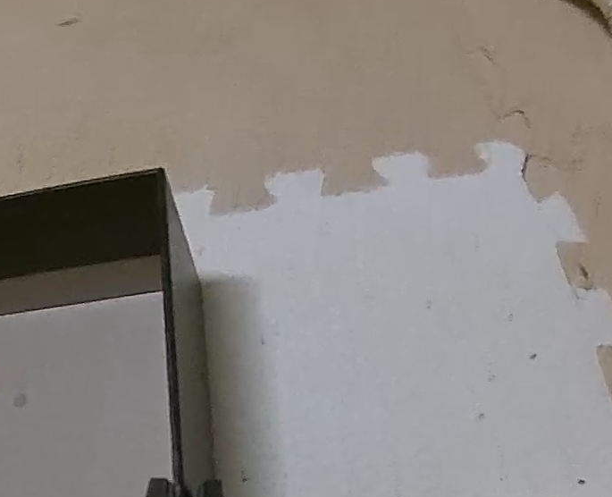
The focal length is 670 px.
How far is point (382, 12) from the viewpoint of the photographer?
346mm

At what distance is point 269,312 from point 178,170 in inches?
3.26

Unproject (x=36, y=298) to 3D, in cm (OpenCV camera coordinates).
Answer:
(-10.3, 1.8, 24.0)

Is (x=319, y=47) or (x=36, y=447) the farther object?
(x=319, y=47)

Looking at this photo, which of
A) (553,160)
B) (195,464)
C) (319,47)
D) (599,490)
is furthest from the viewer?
(319,47)

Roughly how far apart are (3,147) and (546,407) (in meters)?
0.271

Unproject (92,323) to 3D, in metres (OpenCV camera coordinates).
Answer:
(-0.081, 0.028, 0.242)

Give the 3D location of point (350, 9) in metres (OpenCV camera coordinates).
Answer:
(0.028, -0.131, 0.348)

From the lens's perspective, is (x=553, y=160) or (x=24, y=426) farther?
(x=553, y=160)

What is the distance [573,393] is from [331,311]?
0.316 feet

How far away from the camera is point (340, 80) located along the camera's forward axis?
0.317 m

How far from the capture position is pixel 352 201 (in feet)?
0.902

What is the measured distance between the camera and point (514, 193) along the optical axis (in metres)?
0.277

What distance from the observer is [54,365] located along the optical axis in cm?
23.3

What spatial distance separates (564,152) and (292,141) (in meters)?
0.125

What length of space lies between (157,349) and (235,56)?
0.544ft

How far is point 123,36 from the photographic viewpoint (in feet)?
1.132

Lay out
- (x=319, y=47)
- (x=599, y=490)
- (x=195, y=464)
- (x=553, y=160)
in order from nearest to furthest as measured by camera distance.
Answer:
(x=195, y=464), (x=599, y=490), (x=553, y=160), (x=319, y=47)

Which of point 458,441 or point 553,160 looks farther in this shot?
point 553,160

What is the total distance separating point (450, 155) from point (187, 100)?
0.126 m

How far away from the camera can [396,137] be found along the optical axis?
0.295 meters

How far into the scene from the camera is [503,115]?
30.2cm

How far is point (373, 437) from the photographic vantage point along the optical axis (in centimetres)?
22.0
